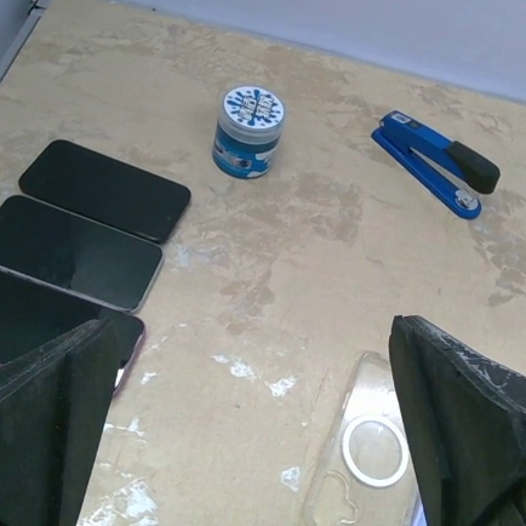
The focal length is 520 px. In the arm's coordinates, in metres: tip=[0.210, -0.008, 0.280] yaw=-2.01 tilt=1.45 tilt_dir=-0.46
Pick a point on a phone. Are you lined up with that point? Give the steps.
Phone: at (81, 181)
Going straight down, the gripper lands at: (191, 492)
Offset right in the image ≈ -0.128 m
Offset up in the image ≈ 0.256 m
Image right, in the arm's axes = (cos(yaw), sin(yaw)) = (cos(-2.01), sin(-2.01)) = (-0.425, -0.905)
Image up, in the arm's axes = (-sin(yaw), cos(yaw)) = (0.905, -0.425)
Move = offset right × image right + offset up × image up = -0.128 × (-0.425, -0.905) + 0.256 × (0.905, -0.425) = (0.286, 0.007) m
Target = tip + move = (0.210, -0.008) + (0.286, 0.007) = (0.496, -0.001) m
Distance to move = √(0.286² + 0.007²) = 0.286 m
Lined up (within 0.02 m)? 0.286 ≥ 0.02, so no
